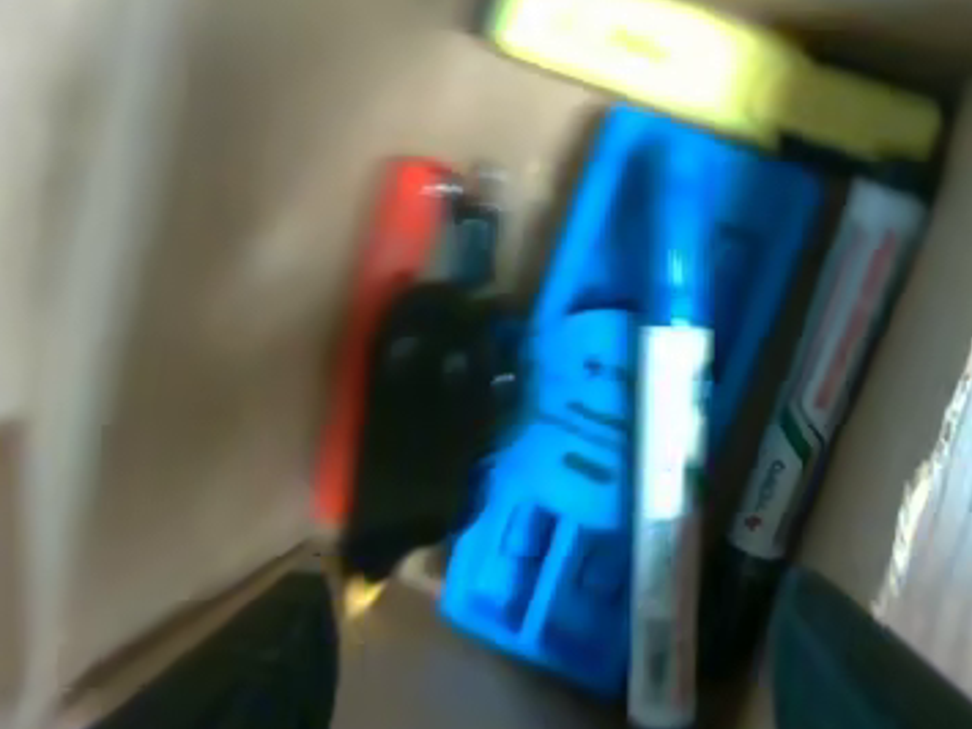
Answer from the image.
1. How far is the yellow highlighter at x=680, y=45 from my fingertips?
6.1 inches
2. Which way must you shift to be aligned with the printed label at x=828, y=371: left or right?
Right
3. Looking at this photo, what's the depth of the white-barrelled pen at x=669, y=508?
7.9 inches
4. How much lateral travel brings the tool tip in line with the white-barrelled pen at x=669, y=508?
1.1 inches right
5. tcp to the printed label at x=828, y=371 along the approach axis, how far
4.0 inches
